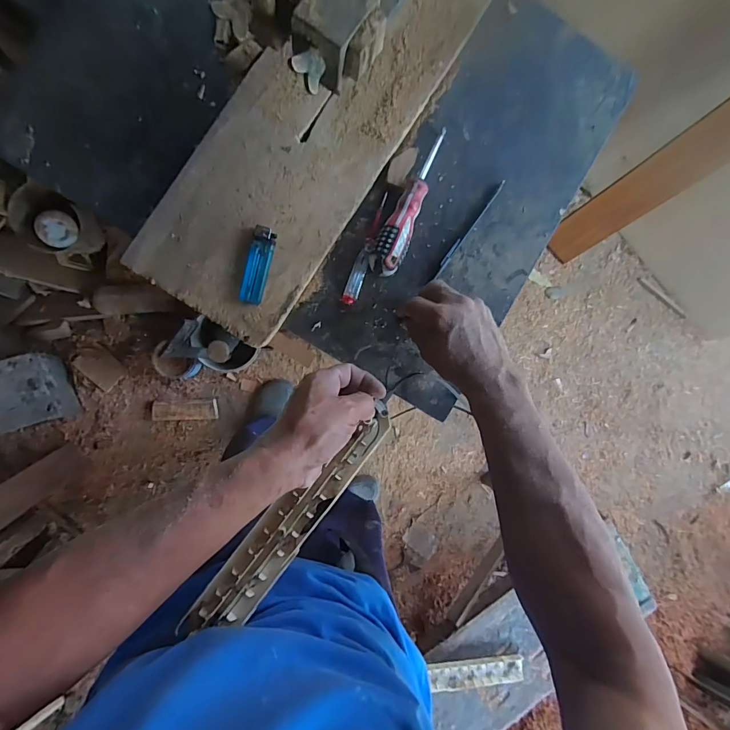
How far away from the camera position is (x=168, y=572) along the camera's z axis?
276 mm

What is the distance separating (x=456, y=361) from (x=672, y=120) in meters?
1.327

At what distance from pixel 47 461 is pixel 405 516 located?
1.110 meters

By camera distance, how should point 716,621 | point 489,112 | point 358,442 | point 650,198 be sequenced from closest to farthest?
point 358,442 < point 489,112 < point 650,198 < point 716,621

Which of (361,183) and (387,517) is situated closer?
(361,183)

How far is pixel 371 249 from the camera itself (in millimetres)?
442

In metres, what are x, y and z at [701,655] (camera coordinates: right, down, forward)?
(1.110, 0.957, 1.307)

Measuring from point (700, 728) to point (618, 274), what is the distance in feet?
4.731

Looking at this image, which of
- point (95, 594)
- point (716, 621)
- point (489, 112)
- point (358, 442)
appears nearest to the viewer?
point (95, 594)

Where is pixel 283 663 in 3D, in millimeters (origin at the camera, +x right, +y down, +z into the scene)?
(-60, 218, 290)

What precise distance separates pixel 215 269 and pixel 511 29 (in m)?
0.447

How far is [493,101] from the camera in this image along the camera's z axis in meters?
0.472

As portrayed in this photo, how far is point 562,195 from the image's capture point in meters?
0.482

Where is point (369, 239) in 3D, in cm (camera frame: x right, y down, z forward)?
(0.5, -14.1, 44.4)

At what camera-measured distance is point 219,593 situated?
345mm

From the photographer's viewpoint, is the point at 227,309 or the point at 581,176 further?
the point at 581,176

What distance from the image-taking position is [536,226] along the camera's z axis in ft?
1.572

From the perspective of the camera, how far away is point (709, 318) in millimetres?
1499

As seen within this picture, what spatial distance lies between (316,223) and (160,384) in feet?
3.455

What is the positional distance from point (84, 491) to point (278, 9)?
142.3 cm

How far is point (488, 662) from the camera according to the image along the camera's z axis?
891mm

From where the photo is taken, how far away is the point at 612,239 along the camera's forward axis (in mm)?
1469

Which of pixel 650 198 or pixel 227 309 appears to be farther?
pixel 650 198
